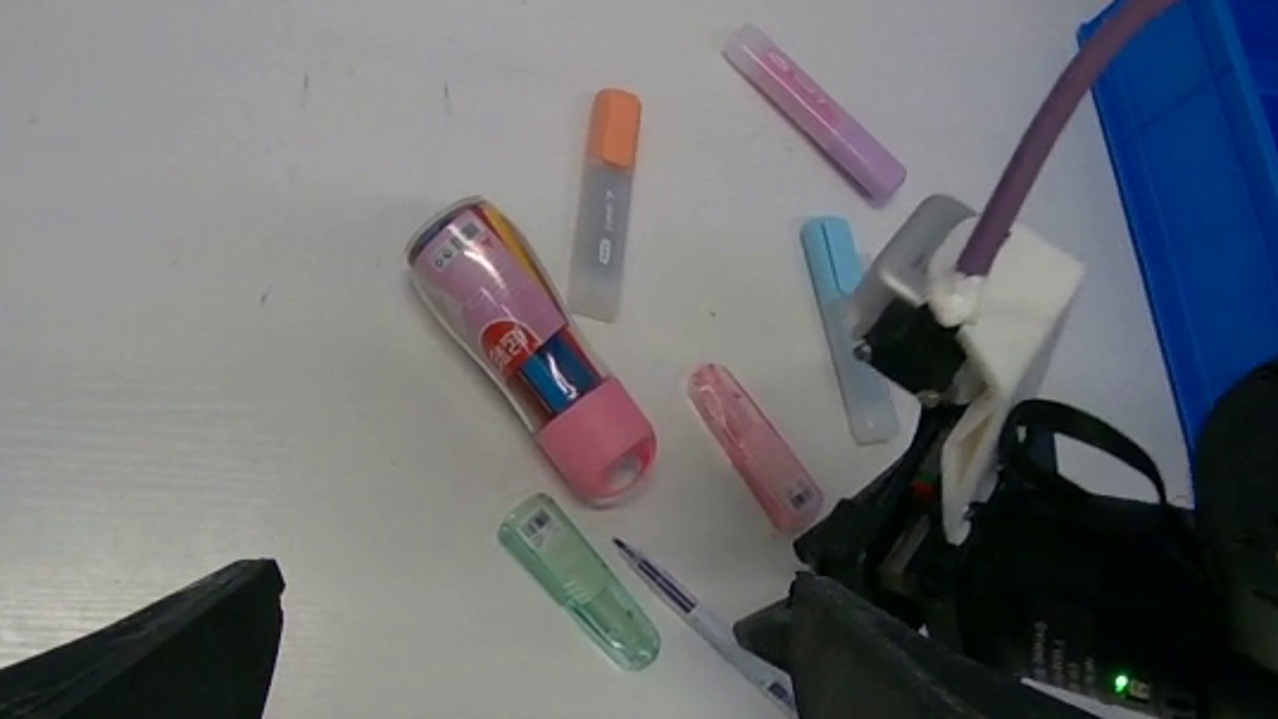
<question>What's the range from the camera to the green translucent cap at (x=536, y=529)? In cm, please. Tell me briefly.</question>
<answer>38.1 cm or so.</answer>
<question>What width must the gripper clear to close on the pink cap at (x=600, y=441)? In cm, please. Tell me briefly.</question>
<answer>Around 4.2 cm across.</answer>
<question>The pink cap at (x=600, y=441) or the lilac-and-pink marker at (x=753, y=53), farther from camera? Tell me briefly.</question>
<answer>The lilac-and-pink marker sits farther back.</answer>
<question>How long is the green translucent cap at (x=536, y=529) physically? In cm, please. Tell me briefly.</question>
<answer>It's about 8.5 cm long.</answer>
